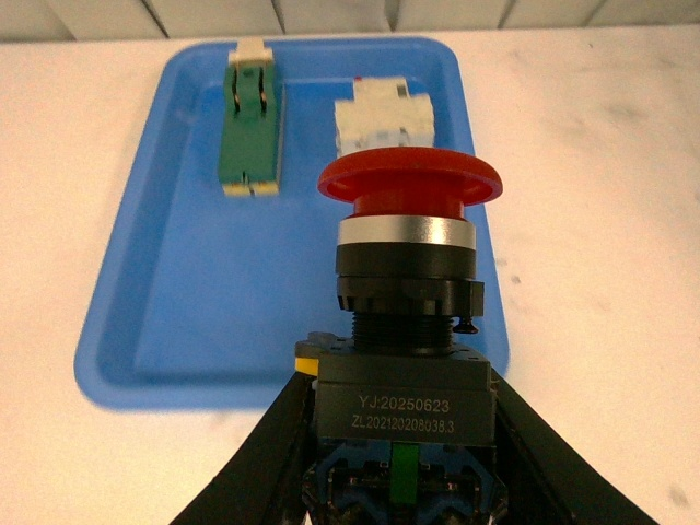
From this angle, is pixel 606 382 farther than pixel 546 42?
No

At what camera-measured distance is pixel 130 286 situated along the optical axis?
0.984 ft

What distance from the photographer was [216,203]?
1.151 ft

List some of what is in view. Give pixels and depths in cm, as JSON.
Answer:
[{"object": "blue tray", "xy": [197, 295], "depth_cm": 31.3}, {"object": "button", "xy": [410, 191], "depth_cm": 8.1}]

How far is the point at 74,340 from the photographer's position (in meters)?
0.304

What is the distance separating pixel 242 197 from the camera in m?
0.352

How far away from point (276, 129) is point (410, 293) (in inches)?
12.09

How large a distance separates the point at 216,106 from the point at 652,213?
15.13 inches

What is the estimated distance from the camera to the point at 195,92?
15.90 inches

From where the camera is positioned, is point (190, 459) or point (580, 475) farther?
point (190, 459)

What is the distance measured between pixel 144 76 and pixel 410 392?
0.466 m

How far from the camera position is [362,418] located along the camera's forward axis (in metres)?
0.073

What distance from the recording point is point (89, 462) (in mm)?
267

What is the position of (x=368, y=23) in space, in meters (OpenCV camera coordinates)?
(0.018, -0.241, 0.426)

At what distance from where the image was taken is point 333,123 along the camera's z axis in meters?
0.388

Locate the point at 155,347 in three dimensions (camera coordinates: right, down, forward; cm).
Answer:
(-13.2, 5.3, 29.6)

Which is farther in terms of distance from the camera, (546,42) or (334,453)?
(546,42)

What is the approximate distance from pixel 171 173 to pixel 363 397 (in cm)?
33.9
